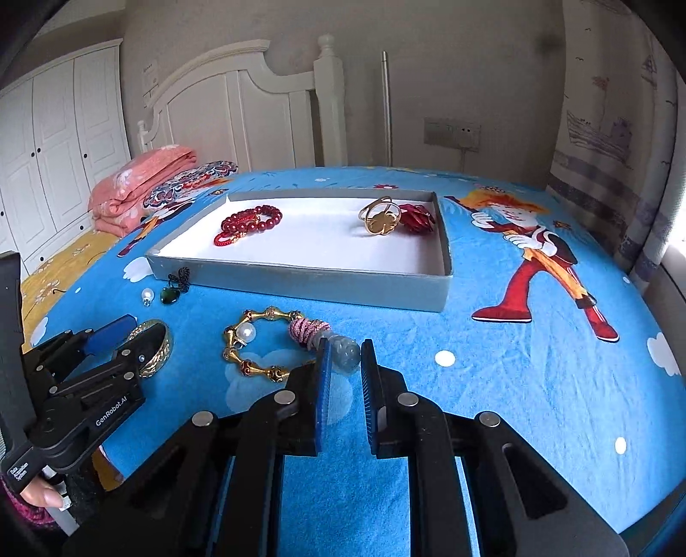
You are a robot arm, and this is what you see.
The surface at (x=363, y=110) lies at roughly 740 mm from the camera.
When the surface at (x=168, y=98) and the surface at (x=387, y=425) are compared by distance to the camera, the closer is the surface at (x=387, y=425).
The camera is separated from the surface at (x=477, y=377) by 137 mm.
The Euclidean distance from the surface at (x=387, y=425) to the surface at (x=352, y=504) measures 63 mm.
The image puts the surface at (x=305, y=451) at a depth of 63 mm.
A straight line from the surface at (x=363, y=110) to the surface at (x=168, y=98) would be 1146 mm long.
The surface at (x=392, y=332) has a depth from the camera of 172 mm.
The surface at (x=352, y=504) sits 89 mm from the camera.
